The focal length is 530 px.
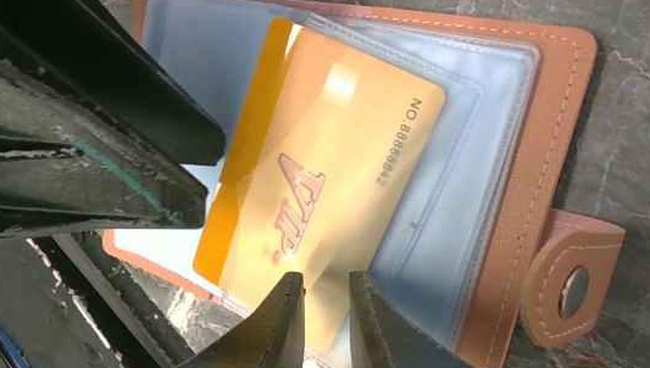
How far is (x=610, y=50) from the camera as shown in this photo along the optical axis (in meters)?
0.12

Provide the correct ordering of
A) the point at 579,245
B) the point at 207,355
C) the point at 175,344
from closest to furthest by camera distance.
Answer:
the point at 207,355, the point at 579,245, the point at 175,344

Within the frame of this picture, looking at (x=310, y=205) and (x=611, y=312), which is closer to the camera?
(x=611, y=312)

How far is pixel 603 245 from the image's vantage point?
0.375ft

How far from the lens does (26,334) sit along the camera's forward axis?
0.855 ft

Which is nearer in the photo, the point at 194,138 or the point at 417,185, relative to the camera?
the point at 417,185

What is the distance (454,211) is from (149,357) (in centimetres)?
15.9

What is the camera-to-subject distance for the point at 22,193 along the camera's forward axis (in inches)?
5.28

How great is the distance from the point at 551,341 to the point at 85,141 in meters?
0.12

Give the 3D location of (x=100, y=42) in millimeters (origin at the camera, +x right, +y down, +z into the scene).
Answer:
(-60, -38, 145)

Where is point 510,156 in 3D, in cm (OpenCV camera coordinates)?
(4.4, -0.6, 12.5)

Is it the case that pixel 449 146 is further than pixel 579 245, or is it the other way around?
pixel 449 146

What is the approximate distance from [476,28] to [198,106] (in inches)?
3.22

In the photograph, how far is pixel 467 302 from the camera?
0.13 m

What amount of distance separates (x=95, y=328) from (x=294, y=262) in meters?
0.12

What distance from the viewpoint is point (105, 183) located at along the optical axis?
133 millimetres

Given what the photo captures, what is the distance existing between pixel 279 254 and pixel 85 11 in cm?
8.4

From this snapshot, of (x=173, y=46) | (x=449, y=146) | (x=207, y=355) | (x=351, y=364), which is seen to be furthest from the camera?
(x=173, y=46)

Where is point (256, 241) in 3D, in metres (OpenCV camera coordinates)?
(-0.021, 0.018, 0.162)

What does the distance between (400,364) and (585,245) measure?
59 mm

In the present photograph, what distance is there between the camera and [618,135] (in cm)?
11.8

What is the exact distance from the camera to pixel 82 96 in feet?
0.41

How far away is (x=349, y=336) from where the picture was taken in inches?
5.96
